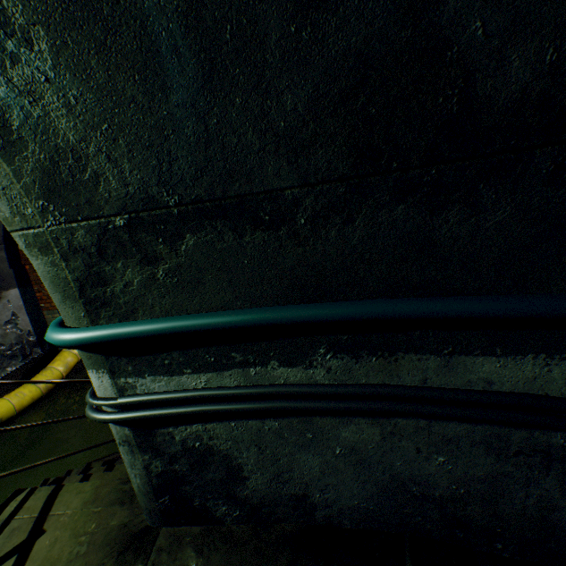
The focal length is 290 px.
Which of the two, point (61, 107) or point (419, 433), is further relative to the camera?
point (419, 433)

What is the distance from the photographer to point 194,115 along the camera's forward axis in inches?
45.6

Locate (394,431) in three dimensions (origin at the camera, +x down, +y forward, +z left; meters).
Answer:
(0.87, 1.67, -0.65)

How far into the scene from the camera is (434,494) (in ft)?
5.66

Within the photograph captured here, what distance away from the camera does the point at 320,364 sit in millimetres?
1621

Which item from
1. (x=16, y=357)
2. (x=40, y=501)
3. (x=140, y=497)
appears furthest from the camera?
(x=16, y=357)

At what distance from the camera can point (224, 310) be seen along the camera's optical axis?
1.55 meters

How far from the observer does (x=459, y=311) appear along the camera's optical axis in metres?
1.22

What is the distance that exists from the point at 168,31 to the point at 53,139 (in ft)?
2.22

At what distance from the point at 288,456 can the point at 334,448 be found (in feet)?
1.04

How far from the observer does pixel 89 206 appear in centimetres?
139

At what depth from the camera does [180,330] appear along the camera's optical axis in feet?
4.94

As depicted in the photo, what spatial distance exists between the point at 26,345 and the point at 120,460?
4.68 m

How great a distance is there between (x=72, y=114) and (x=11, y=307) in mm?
7019

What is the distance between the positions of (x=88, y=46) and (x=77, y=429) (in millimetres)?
5868

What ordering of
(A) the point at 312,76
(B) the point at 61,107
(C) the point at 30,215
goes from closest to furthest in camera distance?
(A) the point at 312,76, (B) the point at 61,107, (C) the point at 30,215

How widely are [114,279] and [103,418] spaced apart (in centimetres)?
91

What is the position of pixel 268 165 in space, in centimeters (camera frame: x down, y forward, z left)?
(-51, 124, 6)

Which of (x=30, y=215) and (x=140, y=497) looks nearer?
(x=30, y=215)

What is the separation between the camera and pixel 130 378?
70.0 inches

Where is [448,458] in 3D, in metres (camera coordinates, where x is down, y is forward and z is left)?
(0.99, 1.62, -0.94)

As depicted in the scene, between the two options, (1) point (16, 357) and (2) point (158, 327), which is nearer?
(2) point (158, 327)

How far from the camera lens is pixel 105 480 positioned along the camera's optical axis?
2.61m
